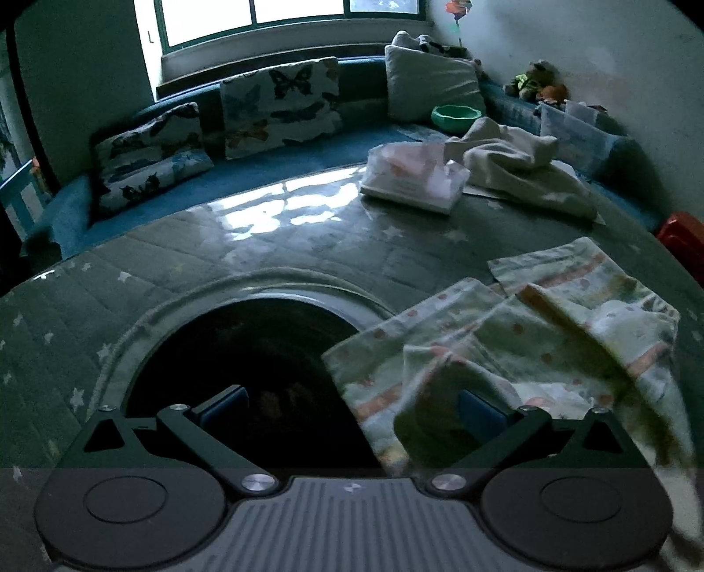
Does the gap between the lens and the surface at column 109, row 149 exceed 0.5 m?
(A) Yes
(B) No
(A) Yes
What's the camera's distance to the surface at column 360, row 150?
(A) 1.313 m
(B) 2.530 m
(A) 1.313 m
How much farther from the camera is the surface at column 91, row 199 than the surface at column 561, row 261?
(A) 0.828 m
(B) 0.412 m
(A) 0.828 m
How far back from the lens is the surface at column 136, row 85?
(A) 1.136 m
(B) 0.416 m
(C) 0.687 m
(A) 1.136 m
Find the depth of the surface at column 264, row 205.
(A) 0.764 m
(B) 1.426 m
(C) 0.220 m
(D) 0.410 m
(D) 0.410 m
